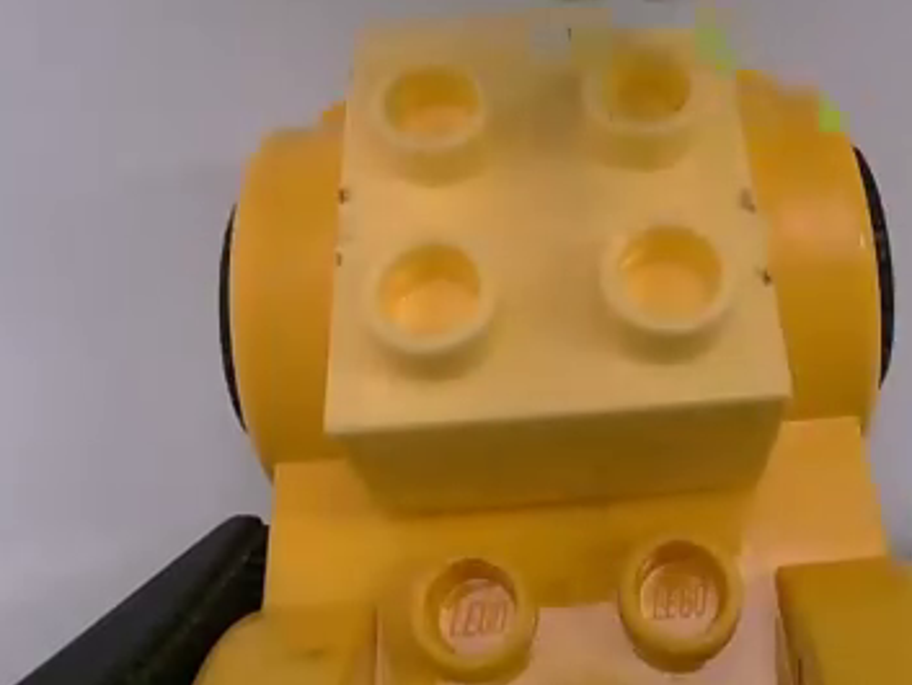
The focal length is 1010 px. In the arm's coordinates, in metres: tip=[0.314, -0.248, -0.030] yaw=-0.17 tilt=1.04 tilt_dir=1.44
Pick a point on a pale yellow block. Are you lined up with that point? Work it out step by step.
Pale yellow block: pixel (549, 352)
Spot straight below the gripper: (598, 570)
Gap right in the picture: about -0.001 m
Gap up in the picture: about 0.007 m
Picture right, in the arm's axes = (cos(yaw), sin(yaw)) = (cos(-0.17), sin(-0.17)) = (0.986, -0.169)
Picture up, in the arm's axes = (-sin(yaw), cos(yaw)) = (0.169, 0.986)
Move = gap right * picture right + gap up * picture up = -0.001 * (0.986, -0.169) + 0.007 * (0.169, 0.986) = (0.000, 0.007) m
New position = tip + move = (0.314, -0.248) + (0.000, 0.007) = (0.314, -0.241) m
Distance to move = sqrt(0.000^2 + 0.007^2) = 0.007 m
Lined up (within 0.02 m)? 0.007 < 0.02, so yes
